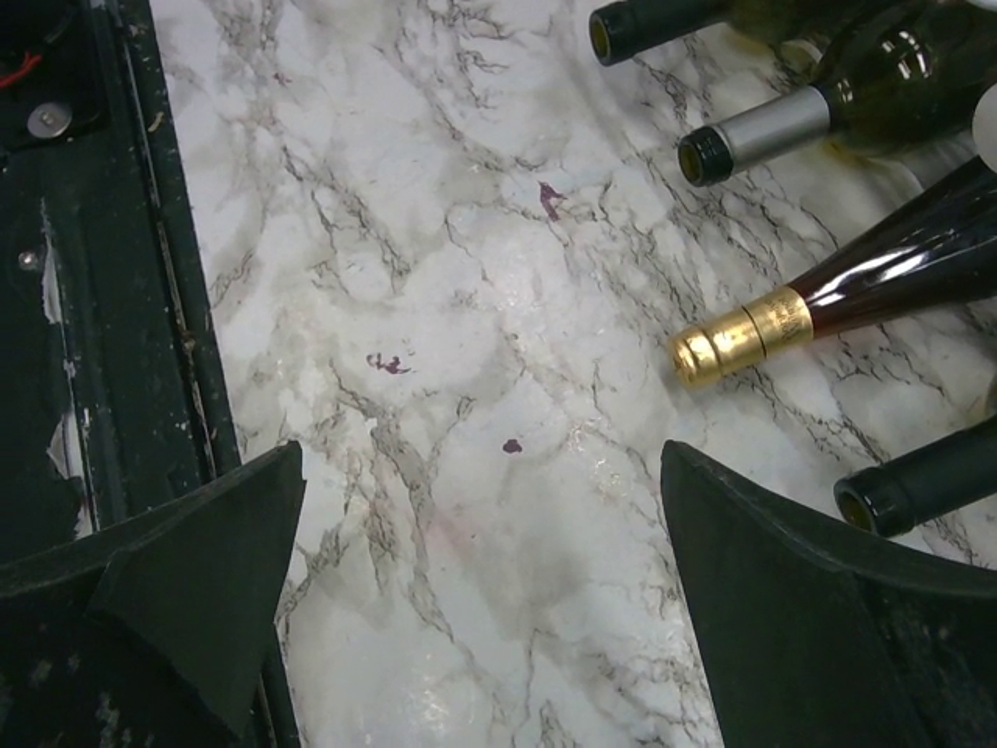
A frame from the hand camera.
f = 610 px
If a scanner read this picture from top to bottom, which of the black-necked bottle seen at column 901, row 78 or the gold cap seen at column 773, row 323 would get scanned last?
the gold cap
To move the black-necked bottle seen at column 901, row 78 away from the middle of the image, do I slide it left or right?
right
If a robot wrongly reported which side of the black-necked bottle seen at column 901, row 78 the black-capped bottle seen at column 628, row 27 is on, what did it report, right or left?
right
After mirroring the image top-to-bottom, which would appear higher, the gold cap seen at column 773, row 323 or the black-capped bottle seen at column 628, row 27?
the gold cap
